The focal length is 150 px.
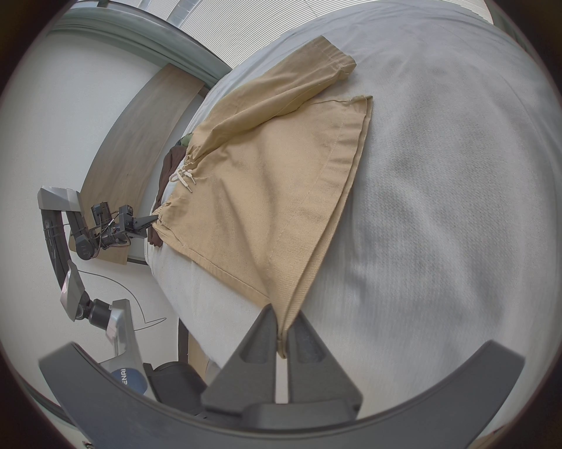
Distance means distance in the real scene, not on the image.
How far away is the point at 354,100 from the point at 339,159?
0.083 m

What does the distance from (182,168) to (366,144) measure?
40.9cm

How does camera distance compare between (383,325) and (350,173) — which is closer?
(383,325)

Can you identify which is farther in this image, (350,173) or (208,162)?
(208,162)

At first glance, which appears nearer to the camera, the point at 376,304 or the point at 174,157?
the point at 376,304

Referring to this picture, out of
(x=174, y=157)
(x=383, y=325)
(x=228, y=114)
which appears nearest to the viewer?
(x=383, y=325)

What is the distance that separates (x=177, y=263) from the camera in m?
0.309

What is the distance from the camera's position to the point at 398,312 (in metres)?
0.073

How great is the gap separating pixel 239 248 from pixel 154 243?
468mm

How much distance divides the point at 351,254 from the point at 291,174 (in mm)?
90

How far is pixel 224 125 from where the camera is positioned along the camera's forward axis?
0.229m

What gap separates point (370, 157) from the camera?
0.108 metres

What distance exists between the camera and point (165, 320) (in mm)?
835

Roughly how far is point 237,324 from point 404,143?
9.56 inches

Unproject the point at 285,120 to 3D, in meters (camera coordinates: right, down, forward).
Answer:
(0.007, -0.140, 0.180)

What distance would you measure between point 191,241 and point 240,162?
0.519ft

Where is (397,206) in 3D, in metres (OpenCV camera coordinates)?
(0.082, -0.012, 0.089)

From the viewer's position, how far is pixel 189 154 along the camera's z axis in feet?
1.132

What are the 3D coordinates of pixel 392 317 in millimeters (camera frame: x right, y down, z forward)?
(73, 60, 74)

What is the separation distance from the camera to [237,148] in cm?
22.7

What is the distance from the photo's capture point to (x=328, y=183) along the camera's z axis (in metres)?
0.116

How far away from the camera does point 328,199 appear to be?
0.110 m

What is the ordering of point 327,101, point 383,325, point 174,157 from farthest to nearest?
point 174,157 → point 327,101 → point 383,325
